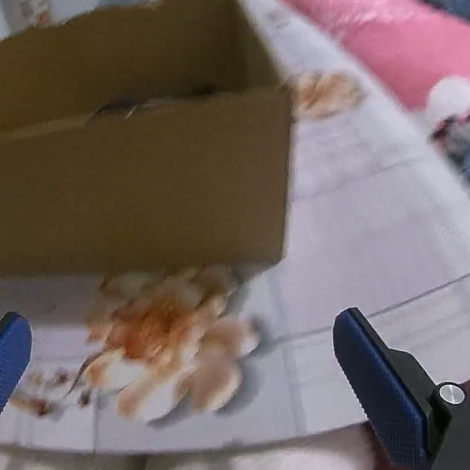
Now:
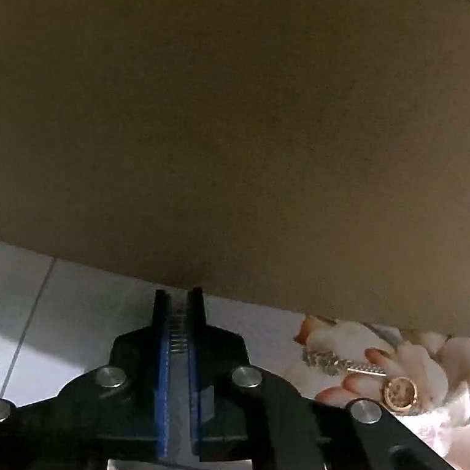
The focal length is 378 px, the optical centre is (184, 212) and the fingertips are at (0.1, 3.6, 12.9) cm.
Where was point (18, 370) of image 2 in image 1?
out of view
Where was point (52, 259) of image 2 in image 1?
out of view
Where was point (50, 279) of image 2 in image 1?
out of view
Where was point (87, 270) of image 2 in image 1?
[3, 280]
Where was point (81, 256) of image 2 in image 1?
[0, 273]
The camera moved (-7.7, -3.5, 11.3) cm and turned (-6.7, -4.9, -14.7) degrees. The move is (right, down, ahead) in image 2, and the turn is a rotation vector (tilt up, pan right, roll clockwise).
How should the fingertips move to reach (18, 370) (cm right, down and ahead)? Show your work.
Match in image 1: out of view, so can't triangulate
Depth by eye ≈ 11.4 cm
Right of the camera ≈ -5.8 cm
Down from the camera ≈ 5.5 cm
Offset = (right, down, depth) - fingertips = (-5.8, 5.5, 11.4) - (0.1, 3.6, 12.9) = (-5.9, 1.9, -1.5) cm
Would closing now pinch that exact spot? no
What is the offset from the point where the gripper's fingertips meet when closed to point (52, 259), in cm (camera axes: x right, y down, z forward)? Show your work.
Match in image 1: out of view, so can't triangulate
Depth by eye ≈ 14.4 cm
Right of the camera ≈ -5.3 cm
Down from the camera ≈ 1.9 cm
Offset = (right, down, depth) - fingertips = (-5.3, 1.9, 14.4) - (0.1, 3.6, 12.9) = (-5.4, -1.7, 1.5) cm
Would closing now pinch that exact spot? no
